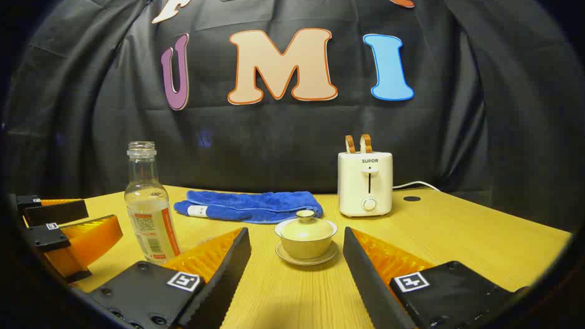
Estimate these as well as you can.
**Question:** How distant is the white toaster seen at (364, 166) from the blue cloth seen at (273, 207)?
A: 13.1 cm B: 24.1 cm
**Answer:** B

**Question:** Is the white toaster more than 30 cm wide, edge to edge?
A: No B: Yes
**Answer:** A

**Question:** Is the glossy tan ceramic cup nearer to the camera than the white toaster, or the other way round?
A: the white toaster B: the glossy tan ceramic cup
**Answer:** B

